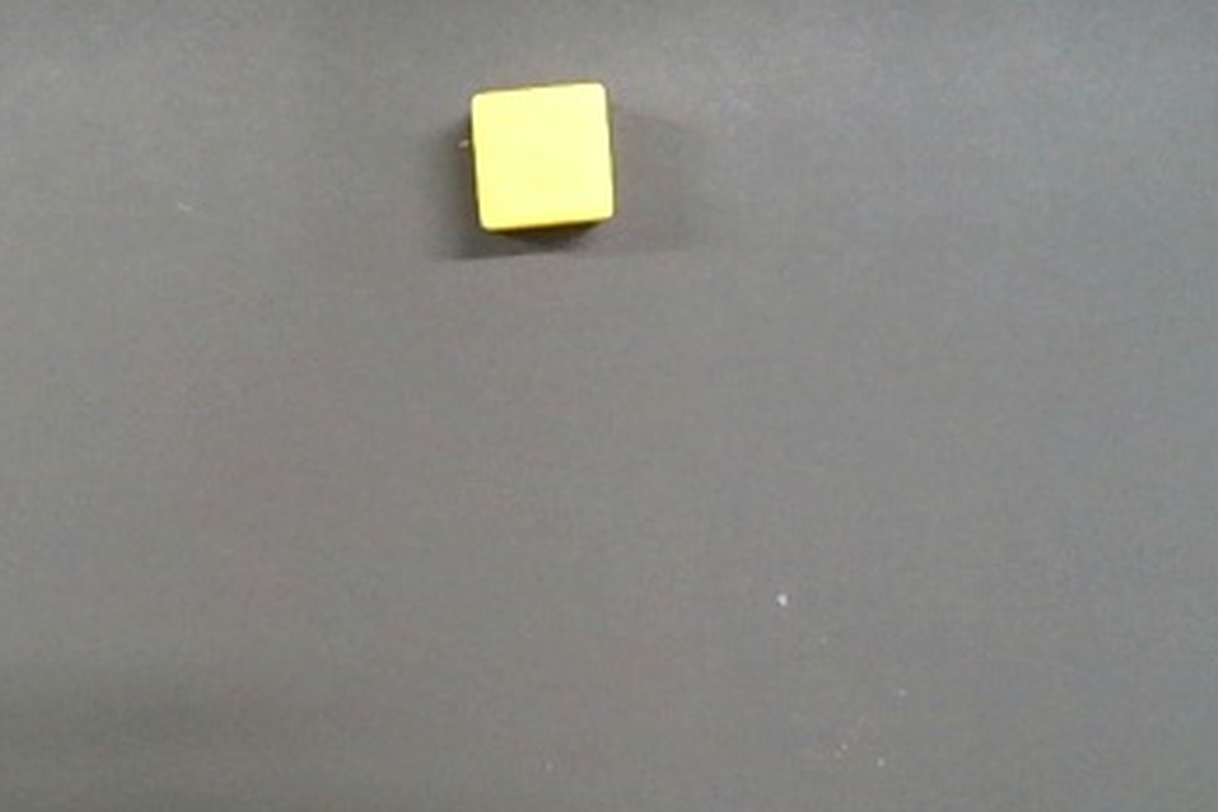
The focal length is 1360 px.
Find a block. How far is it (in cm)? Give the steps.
Location: (537, 138)
Edges: (537, 87), (549, 227)
Span in pixels = sqrt((549 - 537)^2 + (227 - 87)^2) = 141 px
True span ≈ 5.1 cm
Depth = focal length * true span / span in pixels = 1360 * 5.1 / 141 = 49.2 cm
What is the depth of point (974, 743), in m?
0.59
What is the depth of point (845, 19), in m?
0.54
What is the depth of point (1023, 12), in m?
0.54
